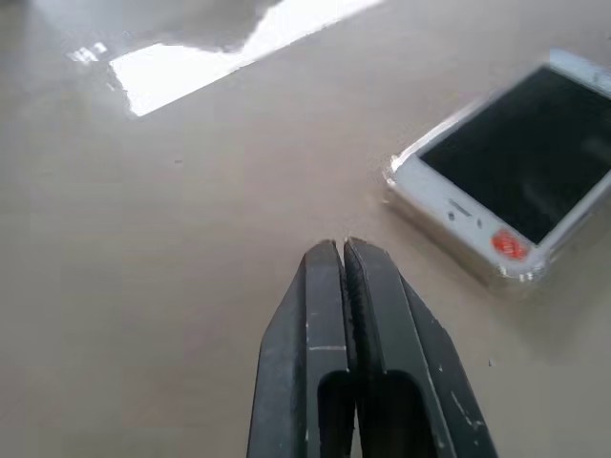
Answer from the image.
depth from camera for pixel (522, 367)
Depth: 10.2 cm.
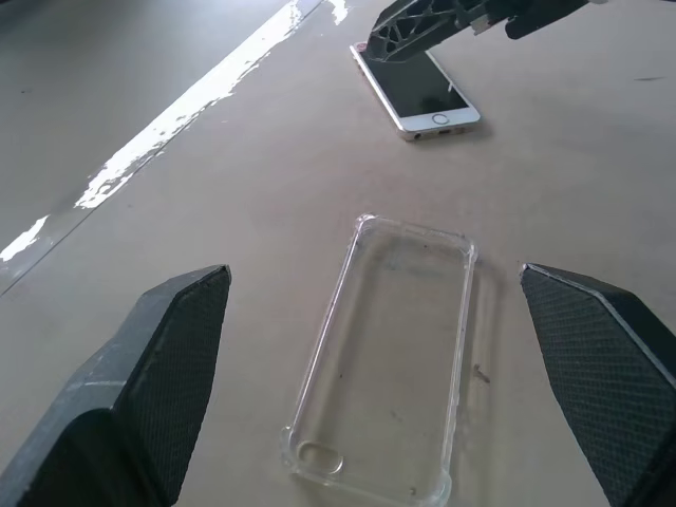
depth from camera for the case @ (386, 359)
Depth: 16.3 cm.
